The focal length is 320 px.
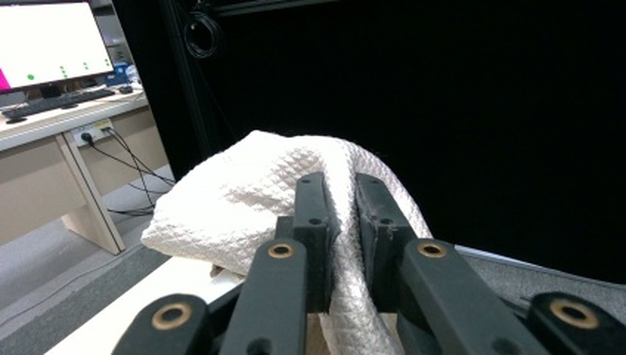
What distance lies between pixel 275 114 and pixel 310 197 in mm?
1292

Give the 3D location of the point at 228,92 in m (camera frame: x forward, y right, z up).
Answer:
(1.402, -0.371, 0.375)

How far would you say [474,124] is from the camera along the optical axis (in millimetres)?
1001

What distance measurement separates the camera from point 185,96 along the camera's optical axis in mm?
1438

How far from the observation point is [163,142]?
4.876 feet

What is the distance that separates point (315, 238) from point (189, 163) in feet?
5.378

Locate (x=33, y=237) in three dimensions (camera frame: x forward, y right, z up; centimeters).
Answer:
(192.2, -169.0, -35.7)

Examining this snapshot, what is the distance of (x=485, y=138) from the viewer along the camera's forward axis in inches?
39.65

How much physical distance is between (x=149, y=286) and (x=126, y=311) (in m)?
0.052

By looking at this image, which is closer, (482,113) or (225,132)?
(482,113)

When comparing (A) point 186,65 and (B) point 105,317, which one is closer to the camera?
(B) point 105,317

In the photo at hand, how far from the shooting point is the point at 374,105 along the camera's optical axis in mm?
1121

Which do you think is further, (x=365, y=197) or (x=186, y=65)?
(x=186, y=65)

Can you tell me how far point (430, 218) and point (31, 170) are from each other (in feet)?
5.332

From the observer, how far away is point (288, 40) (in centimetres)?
115.9

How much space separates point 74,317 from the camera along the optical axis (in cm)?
135.2

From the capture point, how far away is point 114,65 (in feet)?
5.809

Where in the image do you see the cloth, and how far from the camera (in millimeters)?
[244, 200], 133 millimeters
